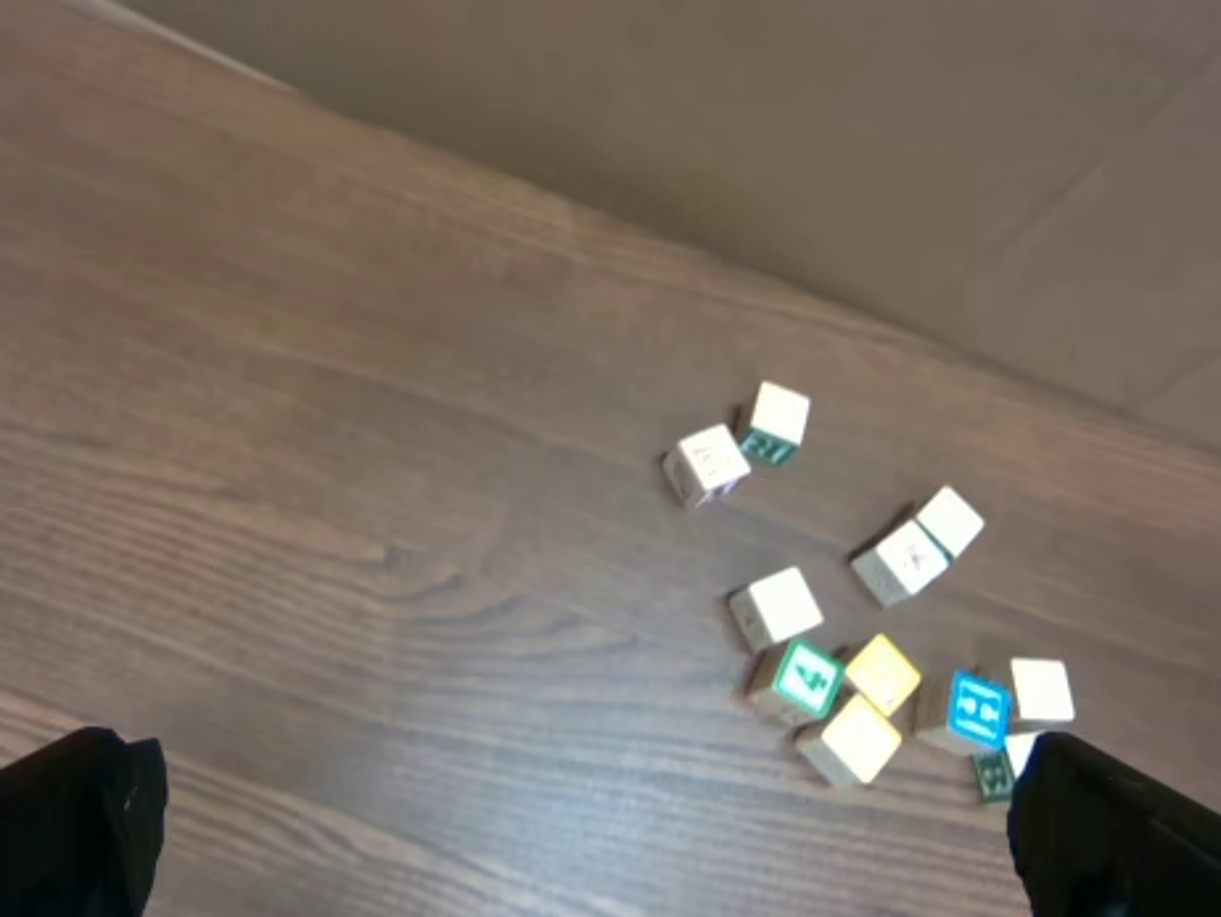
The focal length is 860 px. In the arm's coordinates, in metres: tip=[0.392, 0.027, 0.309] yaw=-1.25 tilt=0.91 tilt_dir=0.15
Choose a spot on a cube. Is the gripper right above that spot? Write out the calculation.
Cube: at (796, 675)
Spot straight below the gripper: (400, 851)
Gap right in the picture ≈ 0.180 m
Gap up in the picture ≈ 0.079 m
Picture right, in the arm's axes = (cos(yaw), sin(yaw)) = (cos(-1.25), sin(-1.25)) = (0.315, -0.949)
Picture up, in the arm's axes = (-sin(yaw), cos(yaw)) = (0.949, 0.315)
Move = gap right × picture right + gap up × picture up = 0.180 × (0.315, -0.949) + 0.079 × (0.949, 0.315) = (0.132, -0.146) m
Target = tip + move = (0.392, 0.027) + (0.132, -0.146) = (0.524, -0.119) m
Length of the move = √(0.132² + (-0.146)²) = 0.197 m
Lined up (within 0.02 m)? 0.197 ≥ 0.02, so no
